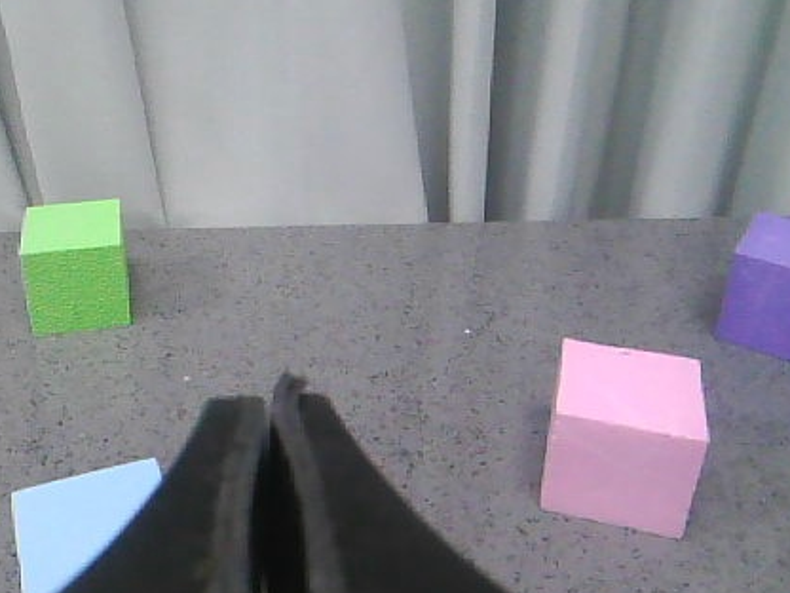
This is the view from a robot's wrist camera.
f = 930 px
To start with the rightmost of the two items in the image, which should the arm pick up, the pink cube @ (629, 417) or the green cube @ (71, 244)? the pink cube
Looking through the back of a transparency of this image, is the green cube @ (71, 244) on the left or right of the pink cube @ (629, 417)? right
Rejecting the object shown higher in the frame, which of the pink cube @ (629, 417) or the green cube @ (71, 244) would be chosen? the pink cube
